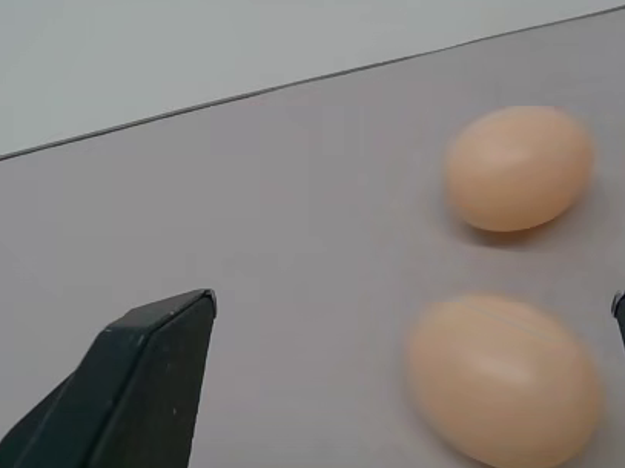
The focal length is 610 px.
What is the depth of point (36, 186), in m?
0.251
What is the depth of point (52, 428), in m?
0.063
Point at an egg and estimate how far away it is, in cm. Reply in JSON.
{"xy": [502, 378], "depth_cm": 13.4}
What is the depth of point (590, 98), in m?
0.236
